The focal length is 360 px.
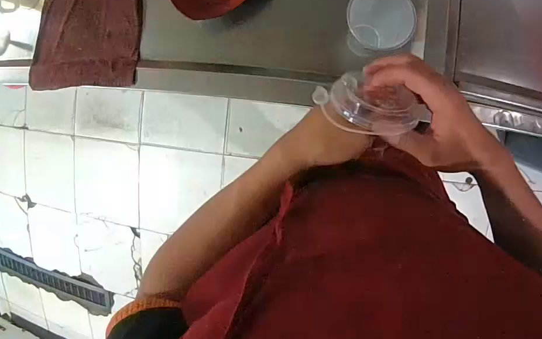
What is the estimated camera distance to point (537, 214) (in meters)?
0.32

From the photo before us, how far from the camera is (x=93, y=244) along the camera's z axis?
5.489ft

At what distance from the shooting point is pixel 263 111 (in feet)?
4.81

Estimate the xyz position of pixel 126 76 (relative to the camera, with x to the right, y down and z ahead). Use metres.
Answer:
(-0.274, -0.169, 0.623)

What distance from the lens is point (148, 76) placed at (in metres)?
0.62

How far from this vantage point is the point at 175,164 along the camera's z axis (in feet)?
5.11

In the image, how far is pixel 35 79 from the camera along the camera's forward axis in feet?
2.14

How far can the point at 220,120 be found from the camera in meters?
1.48

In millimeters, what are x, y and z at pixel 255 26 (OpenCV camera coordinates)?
(-34, -258, 624)

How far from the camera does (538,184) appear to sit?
1360mm

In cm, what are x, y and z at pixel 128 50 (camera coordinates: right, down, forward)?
(-28.0, -22.2, 62.9)

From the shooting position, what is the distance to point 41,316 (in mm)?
1775
